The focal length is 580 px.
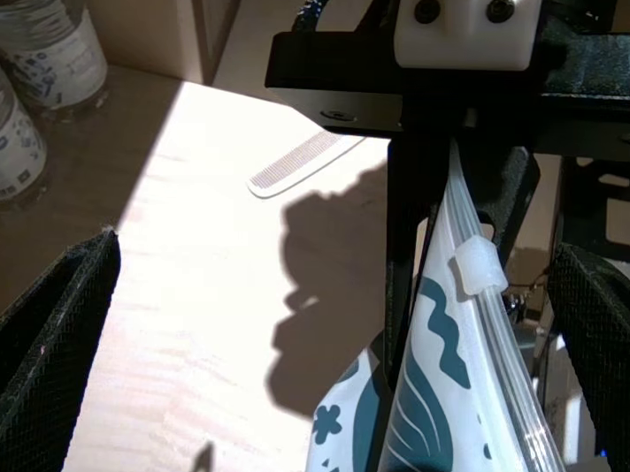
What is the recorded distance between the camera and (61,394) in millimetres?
90

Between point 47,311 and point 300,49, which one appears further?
point 300,49

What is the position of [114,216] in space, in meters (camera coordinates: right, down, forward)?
(-0.144, -0.014, 0.410)

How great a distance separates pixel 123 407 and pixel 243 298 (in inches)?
4.12

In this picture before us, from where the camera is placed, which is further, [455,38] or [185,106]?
[185,106]

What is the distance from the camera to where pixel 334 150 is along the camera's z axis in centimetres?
44.8

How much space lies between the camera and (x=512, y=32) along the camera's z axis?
4.95 inches

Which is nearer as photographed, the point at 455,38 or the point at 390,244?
the point at 455,38

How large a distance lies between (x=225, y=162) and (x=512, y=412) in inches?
14.24

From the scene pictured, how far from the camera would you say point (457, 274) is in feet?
0.41

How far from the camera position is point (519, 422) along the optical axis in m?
0.10

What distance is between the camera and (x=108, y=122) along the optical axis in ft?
1.46

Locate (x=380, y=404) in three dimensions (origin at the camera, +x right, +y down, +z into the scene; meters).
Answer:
(0.019, 0.050, 0.167)

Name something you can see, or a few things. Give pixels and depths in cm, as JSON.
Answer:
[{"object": "slider", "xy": [479, 267], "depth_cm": 12.2}, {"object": "slim flat white toiletry stick", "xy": [302, 163], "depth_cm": 44.1}, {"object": "bag", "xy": [457, 426], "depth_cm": 10.8}]

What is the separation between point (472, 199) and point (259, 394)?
0.25 metres

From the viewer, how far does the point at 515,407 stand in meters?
0.10

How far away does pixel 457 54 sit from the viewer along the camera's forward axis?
13.2 centimetres

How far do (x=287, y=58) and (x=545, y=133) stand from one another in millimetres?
71
